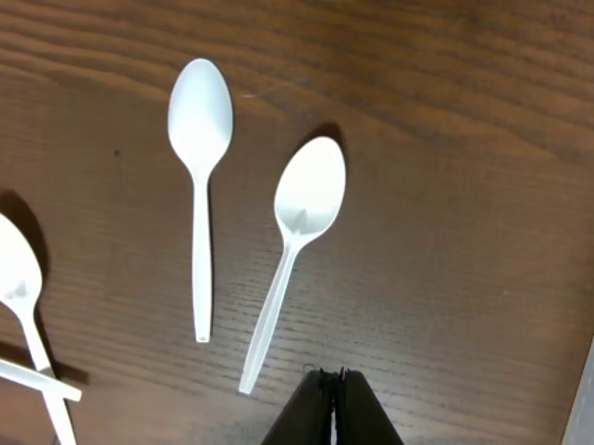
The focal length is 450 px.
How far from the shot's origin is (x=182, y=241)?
0.280m

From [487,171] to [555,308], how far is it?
0.097m

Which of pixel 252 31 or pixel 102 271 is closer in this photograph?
pixel 252 31

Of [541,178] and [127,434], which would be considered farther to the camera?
[127,434]

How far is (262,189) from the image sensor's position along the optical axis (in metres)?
0.273

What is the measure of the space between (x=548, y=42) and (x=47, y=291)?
335mm

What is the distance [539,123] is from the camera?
0.255 metres

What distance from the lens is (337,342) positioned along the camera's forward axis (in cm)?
28.2

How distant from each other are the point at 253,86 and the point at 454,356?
0.205m

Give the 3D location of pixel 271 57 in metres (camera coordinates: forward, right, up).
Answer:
(0.262, -0.014, 0.094)

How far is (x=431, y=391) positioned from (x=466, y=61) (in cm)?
20.3

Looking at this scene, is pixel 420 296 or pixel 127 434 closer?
pixel 420 296

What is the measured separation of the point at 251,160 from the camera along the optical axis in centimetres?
27.1

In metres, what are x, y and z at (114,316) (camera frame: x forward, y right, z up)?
(0.290, -0.114, -0.059)

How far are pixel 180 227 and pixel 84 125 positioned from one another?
81 millimetres

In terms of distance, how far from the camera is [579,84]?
250 millimetres

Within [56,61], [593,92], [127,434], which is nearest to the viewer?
[593,92]

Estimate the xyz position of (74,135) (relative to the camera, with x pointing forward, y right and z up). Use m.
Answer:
(0.277, -0.131, 0.051)

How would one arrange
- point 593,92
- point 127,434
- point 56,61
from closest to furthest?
point 593,92
point 56,61
point 127,434

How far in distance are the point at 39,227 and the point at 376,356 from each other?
0.731 ft

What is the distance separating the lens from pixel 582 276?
0.265 m

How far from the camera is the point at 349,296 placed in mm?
277

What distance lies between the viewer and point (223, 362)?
289 mm
